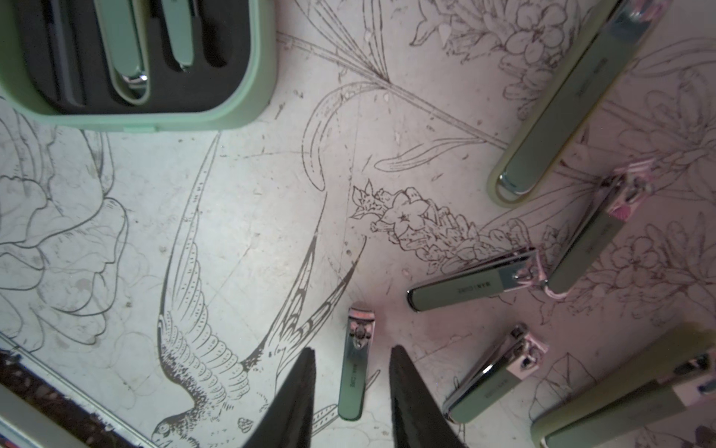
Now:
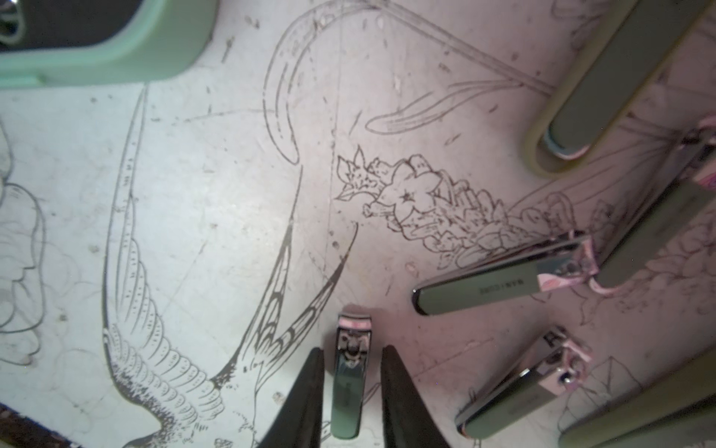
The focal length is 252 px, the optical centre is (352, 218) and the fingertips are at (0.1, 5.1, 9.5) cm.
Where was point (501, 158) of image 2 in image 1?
[472, 192]
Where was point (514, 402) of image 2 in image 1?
[488, 387]
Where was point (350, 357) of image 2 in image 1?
[357, 340]
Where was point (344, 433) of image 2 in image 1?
[349, 415]
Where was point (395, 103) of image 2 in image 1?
[396, 150]
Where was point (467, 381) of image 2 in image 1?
[451, 370]
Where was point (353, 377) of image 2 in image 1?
[359, 359]
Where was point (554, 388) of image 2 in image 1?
[518, 372]
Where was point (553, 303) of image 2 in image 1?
[518, 305]
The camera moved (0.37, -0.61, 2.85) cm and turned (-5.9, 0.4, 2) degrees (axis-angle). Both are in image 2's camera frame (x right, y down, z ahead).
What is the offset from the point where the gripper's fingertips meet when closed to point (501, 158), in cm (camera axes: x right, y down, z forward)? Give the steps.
Match in image 1: (472, 192)
Lens distortion: small
Corrected for the turn = (472, 192) rotated by (5.9, -0.4, -2) degrees = (470, 161)
Disparity in x = 470 - 501 = -31 px
Pixels from centre = 470 - 352 = 118 px
Depth = (focal length * move right - pixels from centre * move ahead) / disparity = (252 * 0.37 - 118 * 2.85) / (-31) = (93.24 - 336.3) / (-31) = -243.06 / (-31) = 7.8 cm
Right of the camera = (x - centre x) * depth / focal length = (501 - 352) * 7.8 / 252 = 4.6 cm
Down from the camera = (y - centre y) * depth / focal length = (158 - 218) * 7.8 / 252 = -1.9 cm
Offset = (right, down, depth) - fingertips = (4.6, -1.9, 7.8) - (0.1, 5.1, 9.5) = (4.5, -7.0, -1.7) cm
Between the fingers? no
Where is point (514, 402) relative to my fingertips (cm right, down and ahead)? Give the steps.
Match in image 1: (488, 387)
Lens distortion: small
Corrected for the turn = (488, 387) rotated by (5.9, -0.4, -2) degrees = (483, 347)
Disparity in y = 347 - 402 = -55 px
Pixels from centre = 347 - 218 = 129 px
Depth = (focal length * move down - pixels from centre * move ahead) / disparity = (252 * (-0.61) - 129 * 2.85) / (-55) = (-153.72 - 367.65) / (-55) = -521.37 / (-55) = 9.5 cm
Right of the camera: about 6.1 cm
Down from the camera: about 6.5 cm
Offset = (right, down, depth) - fingertips = (6.1, 6.5, 9.5) - (0.1, 5.1, 9.5) = (6.0, 1.4, 0.0) cm
Between the fingers? no
